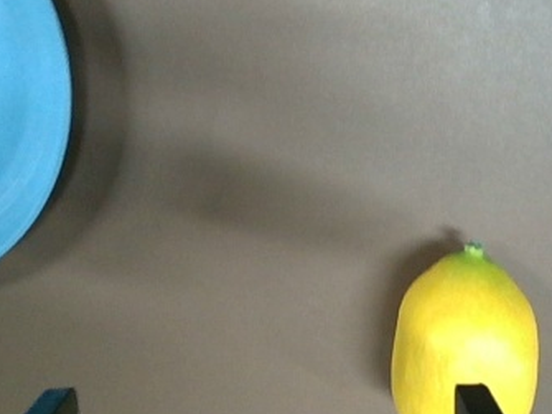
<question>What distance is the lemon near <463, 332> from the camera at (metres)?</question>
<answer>About 0.249 metres from the camera.</answer>
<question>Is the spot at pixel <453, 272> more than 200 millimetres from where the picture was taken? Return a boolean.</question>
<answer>true</answer>
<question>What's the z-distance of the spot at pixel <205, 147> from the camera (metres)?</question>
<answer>0.294 metres, roughly.</answer>
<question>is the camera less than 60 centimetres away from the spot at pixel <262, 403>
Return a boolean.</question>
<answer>true</answer>
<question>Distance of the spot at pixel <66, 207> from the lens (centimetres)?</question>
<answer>The spot at pixel <66, 207> sits about 30.9 centimetres away.</answer>
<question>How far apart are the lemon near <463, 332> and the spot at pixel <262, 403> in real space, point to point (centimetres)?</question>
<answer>It's about 12.2 centimetres.</answer>
